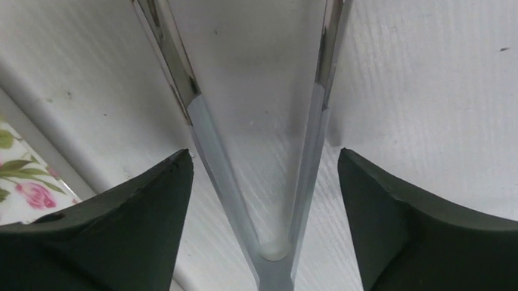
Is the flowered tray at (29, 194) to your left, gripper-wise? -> yes
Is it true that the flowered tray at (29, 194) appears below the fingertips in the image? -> yes
